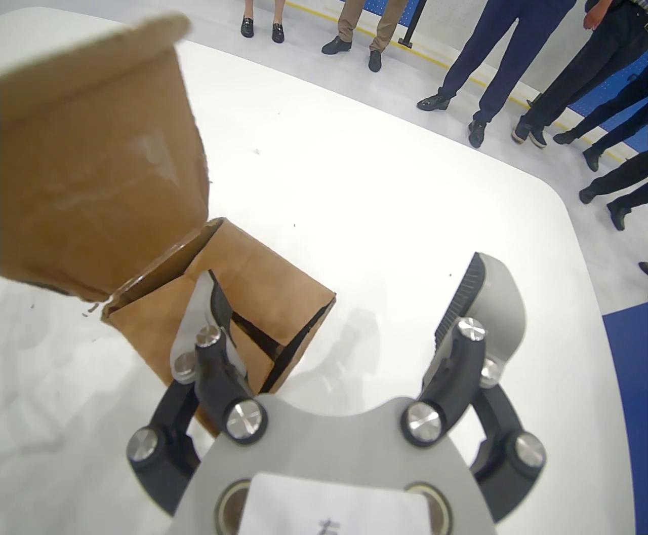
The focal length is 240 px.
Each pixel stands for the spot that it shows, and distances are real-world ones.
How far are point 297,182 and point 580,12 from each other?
10.063 ft

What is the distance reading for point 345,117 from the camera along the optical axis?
0.344m

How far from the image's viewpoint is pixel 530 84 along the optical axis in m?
2.178

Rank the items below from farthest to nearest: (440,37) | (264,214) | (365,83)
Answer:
(440,37), (365,83), (264,214)

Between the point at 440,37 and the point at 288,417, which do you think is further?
the point at 440,37

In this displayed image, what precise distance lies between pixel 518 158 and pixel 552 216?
1715 millimetres

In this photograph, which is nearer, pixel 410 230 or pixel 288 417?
pixel 288 417

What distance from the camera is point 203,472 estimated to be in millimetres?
49

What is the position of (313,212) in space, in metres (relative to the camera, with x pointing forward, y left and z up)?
(0.254, 0.016, 0.045)

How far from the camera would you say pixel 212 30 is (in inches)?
61.64

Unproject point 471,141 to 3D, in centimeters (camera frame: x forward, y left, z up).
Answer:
(152.8, -89.1, 72.5)

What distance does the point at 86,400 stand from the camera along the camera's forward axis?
5.42 inches

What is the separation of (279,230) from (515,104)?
2892 millimetres

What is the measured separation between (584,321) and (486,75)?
279.7 centimetres

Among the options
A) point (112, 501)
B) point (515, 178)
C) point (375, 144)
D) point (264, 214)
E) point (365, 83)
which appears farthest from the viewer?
point (365, 83)

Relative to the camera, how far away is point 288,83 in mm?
353

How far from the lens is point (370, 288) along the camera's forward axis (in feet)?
0.749

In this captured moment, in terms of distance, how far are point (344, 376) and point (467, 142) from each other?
71.66 inches

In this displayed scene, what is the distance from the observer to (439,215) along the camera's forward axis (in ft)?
0.982

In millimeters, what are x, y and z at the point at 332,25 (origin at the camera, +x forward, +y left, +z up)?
(2034, -12, 2005)

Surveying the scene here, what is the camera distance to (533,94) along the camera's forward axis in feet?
7.167

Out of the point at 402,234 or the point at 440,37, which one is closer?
the point at 402,234

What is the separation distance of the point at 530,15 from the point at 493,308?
1.722 meters
